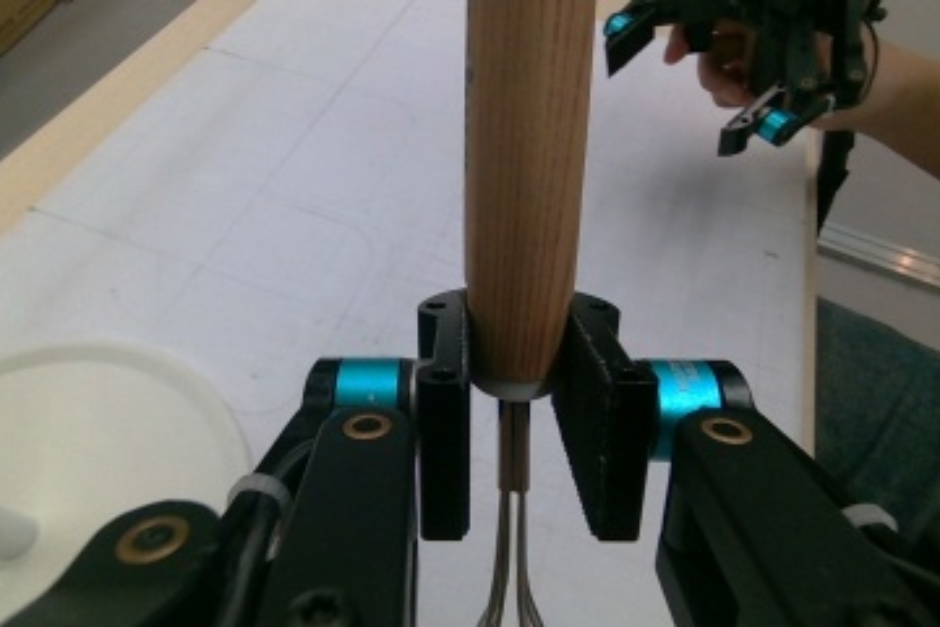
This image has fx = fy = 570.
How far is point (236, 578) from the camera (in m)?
0.056
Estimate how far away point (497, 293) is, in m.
0.093
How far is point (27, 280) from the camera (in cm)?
34.4
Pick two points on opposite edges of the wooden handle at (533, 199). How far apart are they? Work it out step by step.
Physical size ≈ 1.8 cm
Edge pixels: (465, 198), (580, 200)
Size in pixels = √((580 - 465)² + (200 - 198)²) = 115 px
